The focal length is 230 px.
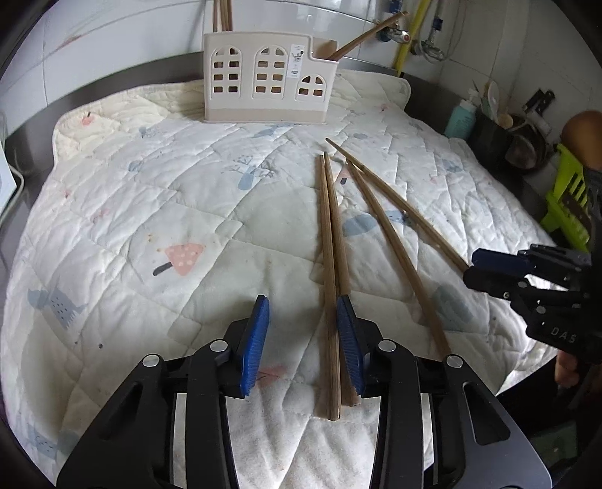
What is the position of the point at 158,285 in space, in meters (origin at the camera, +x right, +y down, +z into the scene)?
(-0.091, 0.026, 0.123)

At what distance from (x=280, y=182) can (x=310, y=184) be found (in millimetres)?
28

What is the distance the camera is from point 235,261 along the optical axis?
0.475 feet

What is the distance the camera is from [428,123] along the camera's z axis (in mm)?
532

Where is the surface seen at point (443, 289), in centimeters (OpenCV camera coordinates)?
(10.5, 3.5, 15.0)

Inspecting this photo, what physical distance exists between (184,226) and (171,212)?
0.073 feet

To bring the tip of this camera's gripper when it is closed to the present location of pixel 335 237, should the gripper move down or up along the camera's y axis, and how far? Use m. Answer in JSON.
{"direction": "up", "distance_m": 0.039}

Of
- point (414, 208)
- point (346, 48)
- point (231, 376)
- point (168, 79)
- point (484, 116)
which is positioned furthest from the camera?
point (484, 116)

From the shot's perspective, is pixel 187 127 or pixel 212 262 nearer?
pixel 212 262

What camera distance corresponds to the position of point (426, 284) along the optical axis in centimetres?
15.3

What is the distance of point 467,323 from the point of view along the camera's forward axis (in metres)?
0.132

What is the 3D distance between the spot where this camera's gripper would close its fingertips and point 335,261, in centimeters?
4.0

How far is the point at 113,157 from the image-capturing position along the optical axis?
0.704ft

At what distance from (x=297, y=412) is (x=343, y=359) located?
3.9 cm

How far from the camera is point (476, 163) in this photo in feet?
1.188

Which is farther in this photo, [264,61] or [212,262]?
[264,61]

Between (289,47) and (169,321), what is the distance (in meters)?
0.327

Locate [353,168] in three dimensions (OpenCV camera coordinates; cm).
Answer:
(5.4, -8.1, 23.9)

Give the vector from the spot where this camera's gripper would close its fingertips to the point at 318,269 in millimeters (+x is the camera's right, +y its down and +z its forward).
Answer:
(10, -18, 20)

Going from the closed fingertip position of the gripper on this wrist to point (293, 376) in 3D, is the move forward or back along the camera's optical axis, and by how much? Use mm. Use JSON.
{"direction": "back", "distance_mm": 26}

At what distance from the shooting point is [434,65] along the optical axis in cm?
44.0

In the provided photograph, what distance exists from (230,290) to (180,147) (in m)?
0.208

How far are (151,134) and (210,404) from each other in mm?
355

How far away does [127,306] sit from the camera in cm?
10.9

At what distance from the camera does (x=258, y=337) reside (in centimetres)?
9.4

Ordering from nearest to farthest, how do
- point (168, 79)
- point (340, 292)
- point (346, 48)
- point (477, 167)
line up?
point (340, 292) → point (346, 48) → point (168, 79) → point (477, 167)

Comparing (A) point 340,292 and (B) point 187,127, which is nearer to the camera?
(A) point 340,292
